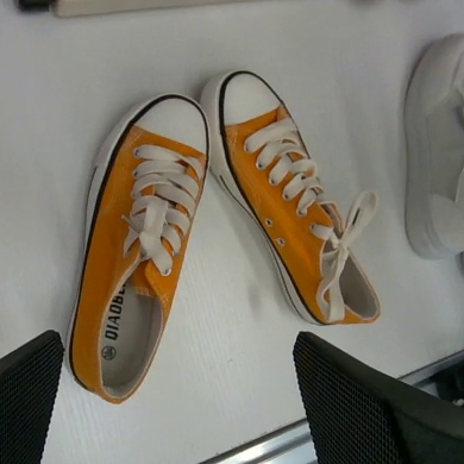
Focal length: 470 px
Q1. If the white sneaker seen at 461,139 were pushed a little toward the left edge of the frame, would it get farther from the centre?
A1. no

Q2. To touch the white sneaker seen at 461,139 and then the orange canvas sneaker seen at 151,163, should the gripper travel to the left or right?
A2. left

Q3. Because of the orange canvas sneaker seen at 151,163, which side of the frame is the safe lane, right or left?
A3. right

